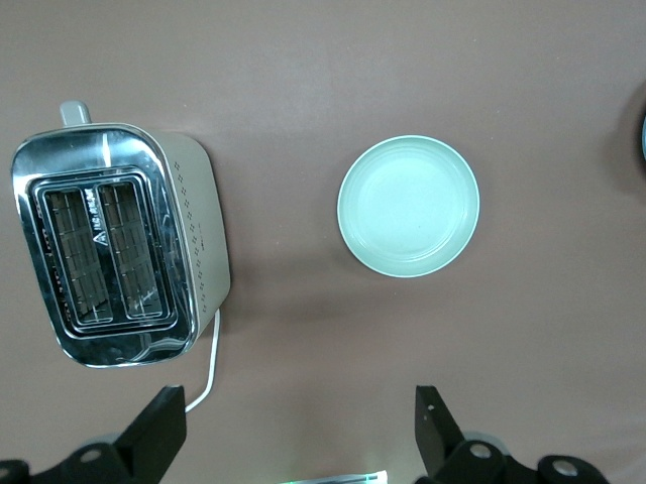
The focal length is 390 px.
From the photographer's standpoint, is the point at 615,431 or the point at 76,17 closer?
the point at 76,17

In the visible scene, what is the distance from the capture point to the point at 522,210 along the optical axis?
0.572 metres

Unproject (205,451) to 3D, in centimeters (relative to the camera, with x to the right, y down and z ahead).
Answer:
(-20.2, 34.2, 64.8)

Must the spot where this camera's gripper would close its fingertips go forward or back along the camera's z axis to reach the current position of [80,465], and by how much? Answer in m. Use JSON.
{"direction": "back", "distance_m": 0.065}

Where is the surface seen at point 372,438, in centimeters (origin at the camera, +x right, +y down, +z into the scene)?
(7.8, 32.0, 65.0)

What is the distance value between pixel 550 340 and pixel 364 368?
0.299m

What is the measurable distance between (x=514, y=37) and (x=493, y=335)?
0.432m

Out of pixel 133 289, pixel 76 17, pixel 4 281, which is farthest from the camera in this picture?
pixel 4 281

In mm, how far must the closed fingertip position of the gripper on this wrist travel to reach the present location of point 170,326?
289

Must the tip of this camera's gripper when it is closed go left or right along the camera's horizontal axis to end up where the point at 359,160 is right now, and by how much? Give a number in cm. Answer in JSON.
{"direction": "right", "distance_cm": 5.6}

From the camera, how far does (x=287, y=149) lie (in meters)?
0.547

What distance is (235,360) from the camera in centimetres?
61.4

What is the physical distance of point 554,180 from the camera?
0.564 metres

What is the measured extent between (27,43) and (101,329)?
401 mm

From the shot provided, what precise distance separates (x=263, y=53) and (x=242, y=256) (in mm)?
281

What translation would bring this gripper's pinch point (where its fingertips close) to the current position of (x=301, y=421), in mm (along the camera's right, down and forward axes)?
(-31, 226, 476)

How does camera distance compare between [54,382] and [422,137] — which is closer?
[422,137]

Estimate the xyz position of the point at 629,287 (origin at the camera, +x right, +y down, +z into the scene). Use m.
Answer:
(0.471, 0.064, 0.602)

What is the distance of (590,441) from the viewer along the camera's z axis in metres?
0.659

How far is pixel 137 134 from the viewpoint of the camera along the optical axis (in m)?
0.367

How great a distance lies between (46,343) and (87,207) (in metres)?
0.357

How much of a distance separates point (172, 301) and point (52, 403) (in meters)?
0.406

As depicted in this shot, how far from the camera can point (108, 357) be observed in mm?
408

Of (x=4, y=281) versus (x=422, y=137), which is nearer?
(x=422, y=137)

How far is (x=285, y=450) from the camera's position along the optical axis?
2.135 ft

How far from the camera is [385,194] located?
21.95 inches

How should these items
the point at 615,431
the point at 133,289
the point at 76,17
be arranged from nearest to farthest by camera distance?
the point at 133,289 → the point at 76,17 → the point at 615,431
